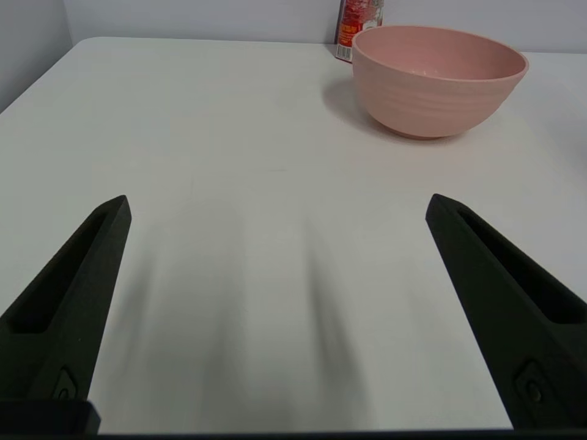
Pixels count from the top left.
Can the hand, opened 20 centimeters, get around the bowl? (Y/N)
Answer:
Y.
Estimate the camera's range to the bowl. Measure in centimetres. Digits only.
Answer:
30.3
